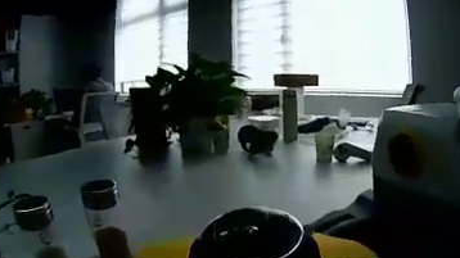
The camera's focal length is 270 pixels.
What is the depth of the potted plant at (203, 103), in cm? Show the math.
Physical span ≈ 30.4 cm
Edge pixels: (164, 121), (240, 88)
Apparent span = √((240 - 164)² + (121 - 88)²) = 83 px
Distance from the camera = focal length × physical span / apparent span = 270 × 30.4 / 83 = 98.9 cm
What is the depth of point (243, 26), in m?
2.647
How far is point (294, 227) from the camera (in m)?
0.107
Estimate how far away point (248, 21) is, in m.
2.617
